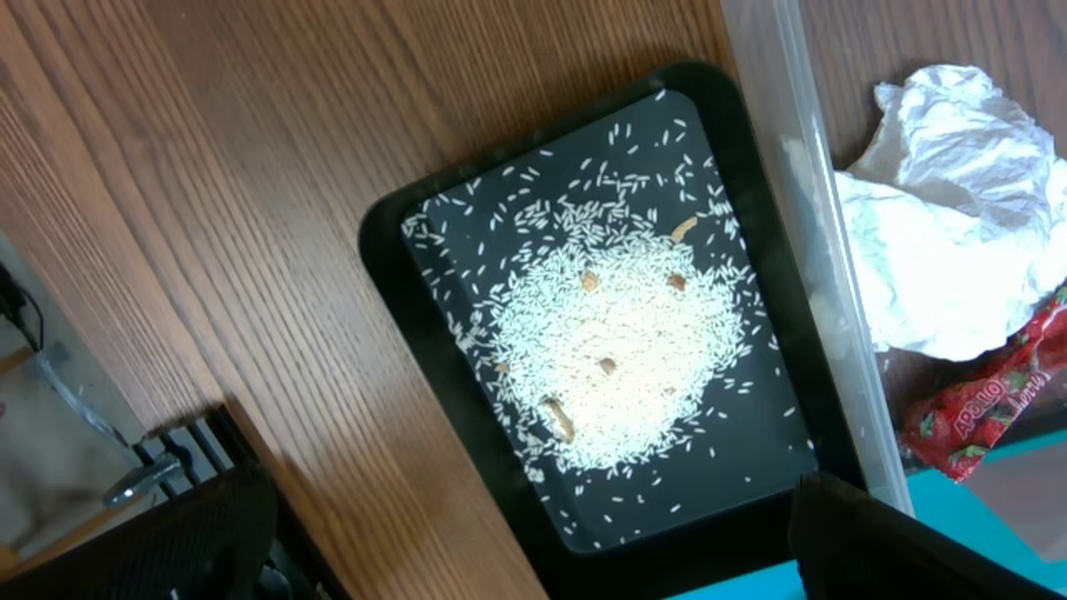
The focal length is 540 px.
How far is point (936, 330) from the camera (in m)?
0.256
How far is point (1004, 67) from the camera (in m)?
0.258
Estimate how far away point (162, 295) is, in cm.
31.7
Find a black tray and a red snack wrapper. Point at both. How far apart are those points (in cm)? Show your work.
Black tray: at (742, 480), depth: about 33.3 cm
Red snack wrapper: at (957, 422), depth: about 27.1 cm
Difference across the image: about 9.9 cm
Depth difference = 33.3 - 27.1 = 6.2 cm
Distance = sqrt(difference across the image^2 + depth difference^2) = sqrt(9.9^2 + 6.2^2) = 11.7 cm
